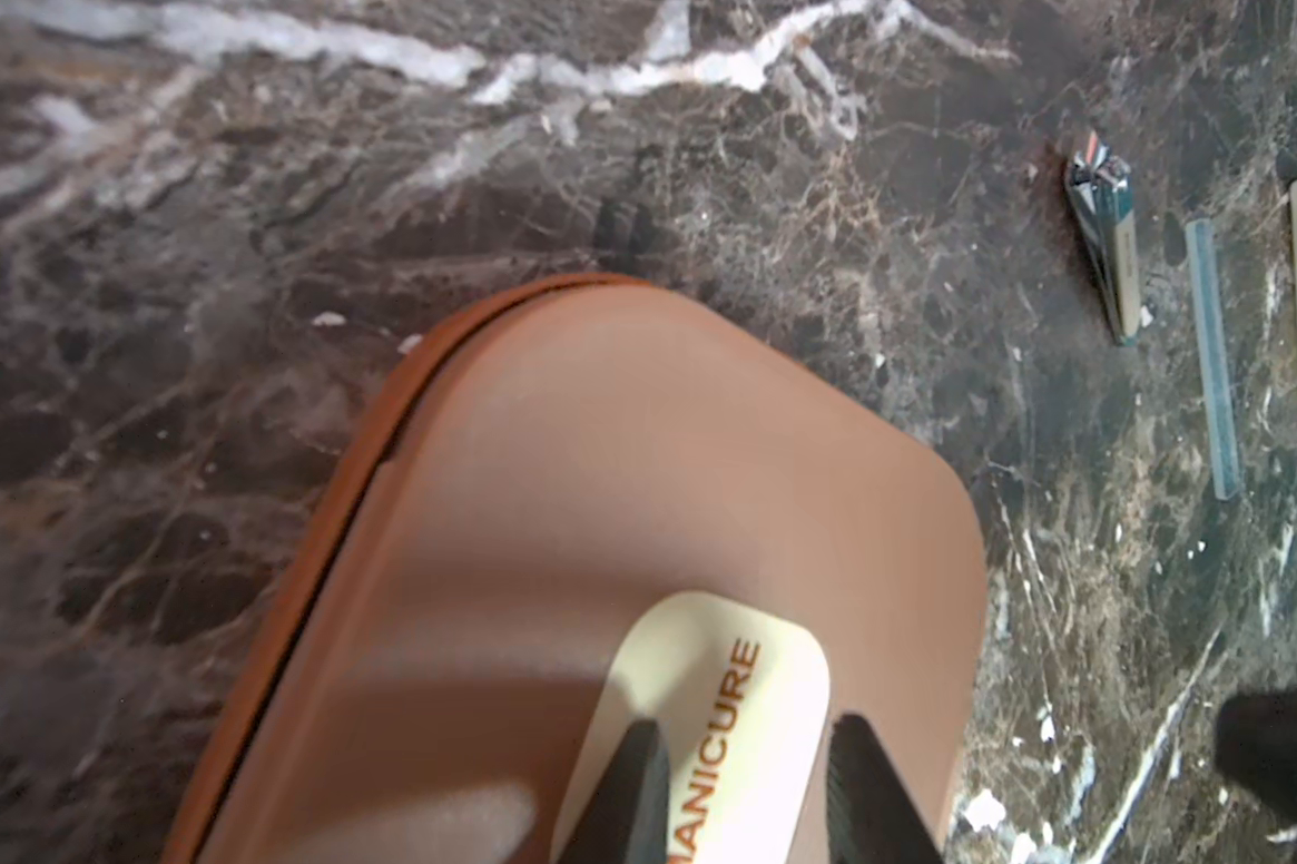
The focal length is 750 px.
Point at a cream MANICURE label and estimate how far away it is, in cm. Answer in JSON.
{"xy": [731, 726], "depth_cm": 10.5}
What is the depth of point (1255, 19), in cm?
28.3
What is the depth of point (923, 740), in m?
0.127
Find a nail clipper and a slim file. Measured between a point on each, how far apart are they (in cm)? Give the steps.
Nail clipper: at (1109, 238), depth ≈ 20.3 cm
Slim file: at (1208, 354), depth ≈ 25.5 cm
Gap in the image plane ≈ 6.7 cm
Depth gap = 25.5 − 20.3 = 5.2 cm
Distance = √(gap in the image plane² + depth gap²) = √(6.7² + 5.2²) = 8.5 cm
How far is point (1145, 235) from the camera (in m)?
0.232
